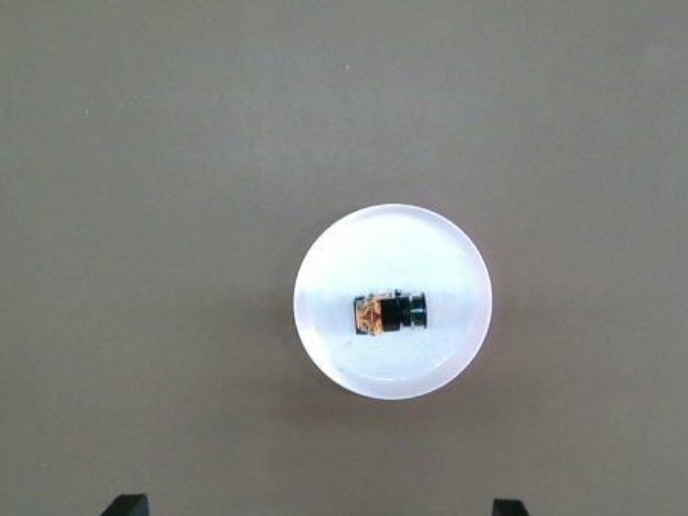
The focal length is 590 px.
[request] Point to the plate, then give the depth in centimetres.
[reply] x=391, y=246, 55.3cm
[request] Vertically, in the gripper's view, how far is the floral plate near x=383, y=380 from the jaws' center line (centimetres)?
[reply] not in frame
